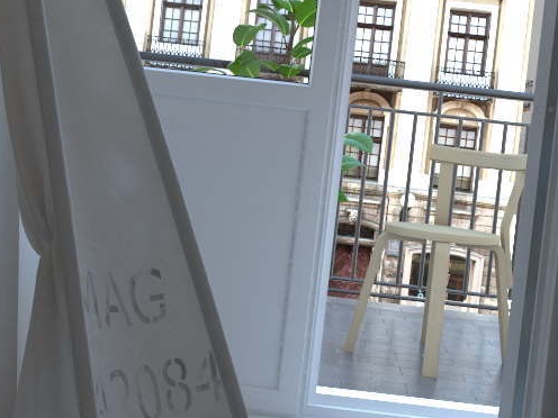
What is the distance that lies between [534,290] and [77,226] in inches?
32.2

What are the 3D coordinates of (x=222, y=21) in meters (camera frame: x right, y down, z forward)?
(-0.13, -0.44, 2.30)

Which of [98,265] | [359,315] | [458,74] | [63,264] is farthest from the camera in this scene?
[458,74]

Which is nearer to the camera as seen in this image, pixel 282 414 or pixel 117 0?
pixel 117 0

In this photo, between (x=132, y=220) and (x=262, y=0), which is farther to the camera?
(x=262, y=0)

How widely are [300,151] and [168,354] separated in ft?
2.98

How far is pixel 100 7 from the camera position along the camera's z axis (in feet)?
4.94

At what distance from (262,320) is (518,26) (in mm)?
22999

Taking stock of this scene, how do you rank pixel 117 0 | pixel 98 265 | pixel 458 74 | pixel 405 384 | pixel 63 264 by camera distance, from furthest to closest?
pixel 458 74, pixel 405 384, pixel 117 0, pixel 98 265, pixel 63 264

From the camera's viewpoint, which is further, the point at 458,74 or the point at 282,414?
the point at 458,74

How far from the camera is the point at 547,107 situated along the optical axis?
172cm

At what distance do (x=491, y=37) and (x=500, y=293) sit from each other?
21.8 metres

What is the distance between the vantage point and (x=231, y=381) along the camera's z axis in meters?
1.54

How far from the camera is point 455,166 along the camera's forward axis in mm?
4343

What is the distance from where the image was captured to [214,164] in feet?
7.58

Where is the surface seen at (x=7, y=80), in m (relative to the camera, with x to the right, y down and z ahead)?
(-0.36, -0.17, 1.32)

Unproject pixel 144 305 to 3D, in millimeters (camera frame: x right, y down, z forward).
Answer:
(-197, 140, 1474)

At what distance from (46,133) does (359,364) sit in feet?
6.56

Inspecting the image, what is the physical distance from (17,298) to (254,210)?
22.7 inches

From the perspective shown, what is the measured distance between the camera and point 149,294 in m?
1.49

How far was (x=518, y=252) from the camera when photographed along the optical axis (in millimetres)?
1768

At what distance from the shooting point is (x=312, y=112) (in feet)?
7.51

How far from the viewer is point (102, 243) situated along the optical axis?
1429mm
